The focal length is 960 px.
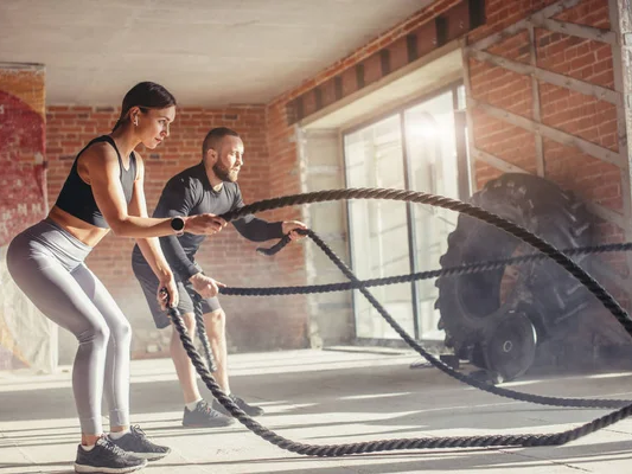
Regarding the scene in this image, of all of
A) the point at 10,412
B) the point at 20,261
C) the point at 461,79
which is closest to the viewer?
the point at 20,261

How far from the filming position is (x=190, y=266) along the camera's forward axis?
4.27 meters

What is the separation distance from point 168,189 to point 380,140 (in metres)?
6.04

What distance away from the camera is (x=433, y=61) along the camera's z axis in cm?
825

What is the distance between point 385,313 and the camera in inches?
191

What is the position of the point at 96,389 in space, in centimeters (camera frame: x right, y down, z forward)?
(-77, 54, 340)

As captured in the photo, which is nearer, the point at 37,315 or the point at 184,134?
the point at 37,315

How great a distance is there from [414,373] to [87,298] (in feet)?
13.0

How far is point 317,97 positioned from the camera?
34.8ft

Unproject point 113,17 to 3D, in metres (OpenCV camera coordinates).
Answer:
(-1.68, -1.83, 8.01)

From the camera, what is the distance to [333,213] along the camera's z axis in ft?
37.1

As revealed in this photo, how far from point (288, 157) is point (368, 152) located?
3.70 ft

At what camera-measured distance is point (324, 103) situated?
10429 mm

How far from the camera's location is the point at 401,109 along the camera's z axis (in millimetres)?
9870

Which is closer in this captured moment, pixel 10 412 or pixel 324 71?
pixel 10 412

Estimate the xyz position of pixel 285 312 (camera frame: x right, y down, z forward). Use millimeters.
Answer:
(-374, 914, 11705)

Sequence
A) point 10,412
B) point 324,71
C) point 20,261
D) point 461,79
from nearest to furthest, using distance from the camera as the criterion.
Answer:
point 20,261 < point 10,412 < point 461,79 < point 324,71

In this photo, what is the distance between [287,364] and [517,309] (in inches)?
128

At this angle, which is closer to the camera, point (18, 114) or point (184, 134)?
point (18, 114)

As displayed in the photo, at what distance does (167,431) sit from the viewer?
15.0ft

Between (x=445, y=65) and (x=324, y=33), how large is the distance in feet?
3.97

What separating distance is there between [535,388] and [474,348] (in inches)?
34.3

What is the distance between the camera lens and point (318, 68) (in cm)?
1030
